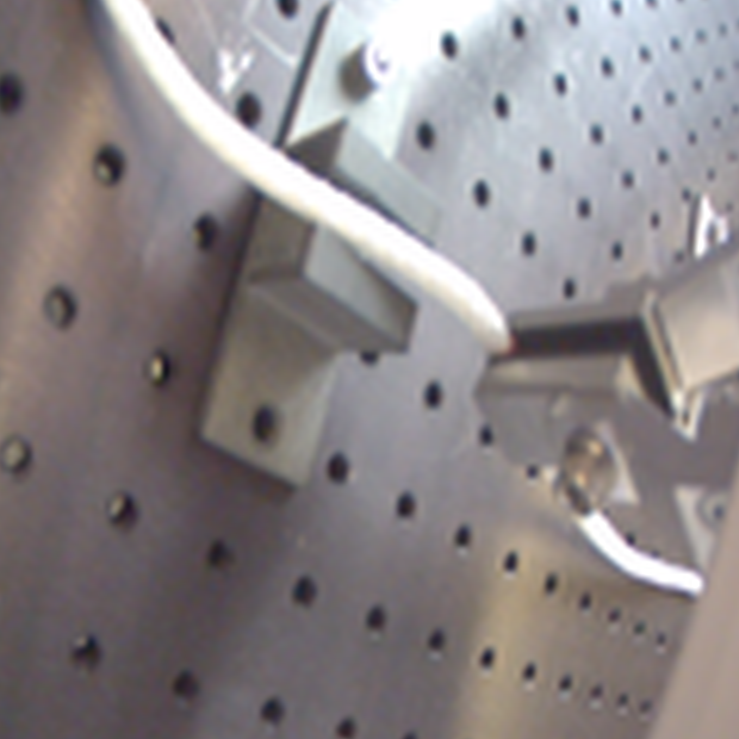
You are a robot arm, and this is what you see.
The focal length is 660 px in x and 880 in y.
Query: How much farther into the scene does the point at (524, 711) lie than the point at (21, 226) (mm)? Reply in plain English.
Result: Depth difference is 99 mm.
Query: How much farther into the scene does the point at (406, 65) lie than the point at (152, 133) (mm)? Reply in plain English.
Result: Depth difference is 42 mm.
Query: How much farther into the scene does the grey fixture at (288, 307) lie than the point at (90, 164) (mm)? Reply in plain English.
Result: Depth difference is 21 mm.
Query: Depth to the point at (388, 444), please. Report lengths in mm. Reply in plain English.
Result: Its depth is about 174 mm.
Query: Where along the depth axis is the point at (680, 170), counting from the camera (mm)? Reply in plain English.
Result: That's 273 mm.
